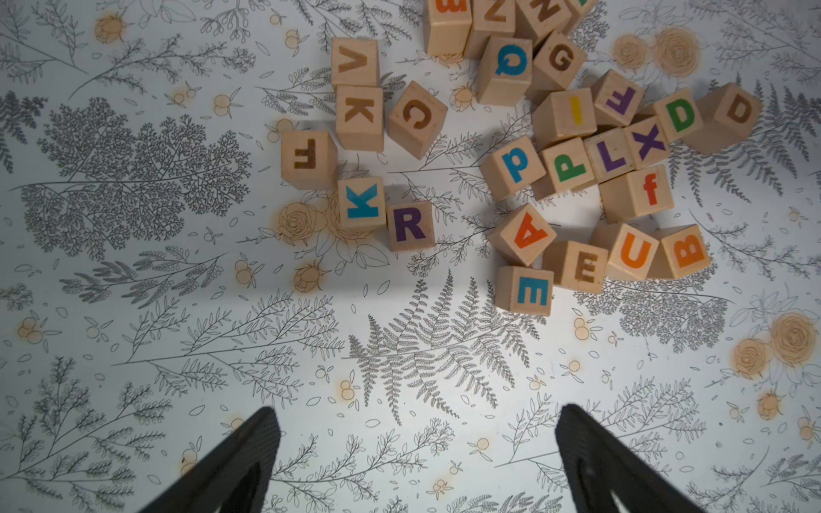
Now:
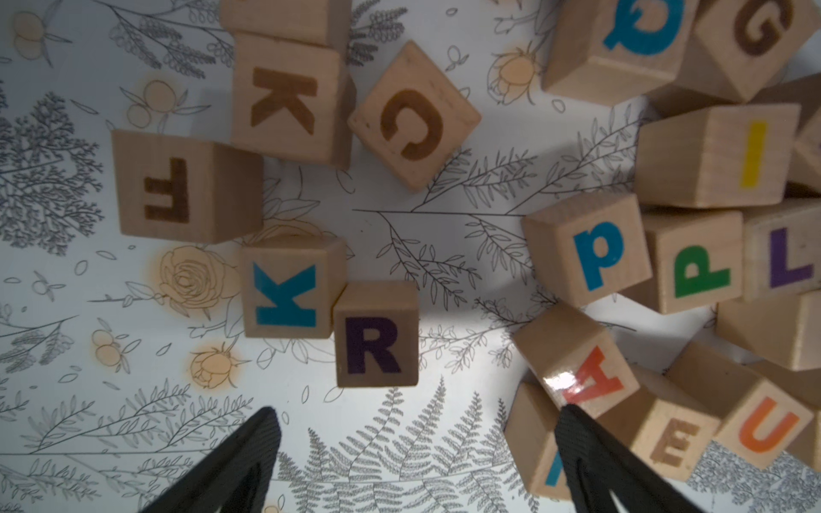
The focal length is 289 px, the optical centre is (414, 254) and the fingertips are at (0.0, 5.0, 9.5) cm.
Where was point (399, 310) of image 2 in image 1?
[420, 203]
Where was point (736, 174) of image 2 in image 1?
[571, 119]
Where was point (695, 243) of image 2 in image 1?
[562, 153]
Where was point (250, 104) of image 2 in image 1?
[344, 113]
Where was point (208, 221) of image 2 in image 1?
[325, 166]
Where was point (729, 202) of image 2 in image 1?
[573, 133]
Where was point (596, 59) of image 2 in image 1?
[494, 79]
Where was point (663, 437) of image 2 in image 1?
[579, 264]
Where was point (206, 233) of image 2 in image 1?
[323, 172]
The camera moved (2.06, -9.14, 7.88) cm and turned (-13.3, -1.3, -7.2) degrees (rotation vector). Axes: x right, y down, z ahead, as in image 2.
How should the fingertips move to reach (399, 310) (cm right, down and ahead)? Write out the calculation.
In image 1: (420, 203)
Lens distortion: small
With the camera's turn undone = (420, 203) rotated by (13.3, 1.3, 7.2) degrees = (438, 131)
Shift in y = 131 - 310 = -179 px
Pixels from centre = 131 - 254 = -123 px
Depth = (focal length * move down - pixels from centre * move ahead) / shift = (289 * (-9.14) - (-123) * 7.88) / (-179) = (-2641.46 - (-969.24)) / (-179) = -1672.22 / (-179) = 9.3 cm
Right of the camera = (x - centre x) * depth / focal length = (399 - 414) * 9.3 / 289 = -0.5 cm
Down from the camera = (y - centre y) * depth / focal length = (310 - 254) * 9.3 / 289 = 1.8 cm
From the fingertips = (right, down, depth) - fingertips = (-0.5, 1.8, 9.3) - (0.0, 5.0, 9.5) = (-0.5, -3.2, -0.2) cm
Would the fingertips close on that exact spot? no
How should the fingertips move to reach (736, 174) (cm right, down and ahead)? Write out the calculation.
In image 1: (571, 119)
Lens distortion: small, but non-square pixels can throw off triangulation
Estimated depth ≈ 9.4 cm
Right of the camera = (x - centre x) * depth / focal length = (736 - 414) * 9.4 / 289 = 10.5 cm
Down from the camera = (y - centre y) * depth / focal length = (174 - 254) * 9.4 / 289 = -2.6 cm
From the fingertips = (right, down, depth) - fingertips = (10.5, -2.6, 9.4) - (0.0, 5.0, 9.5) = (10.5, -7.6, -0.1) cm
Would the fingertips close on that exact spot? no
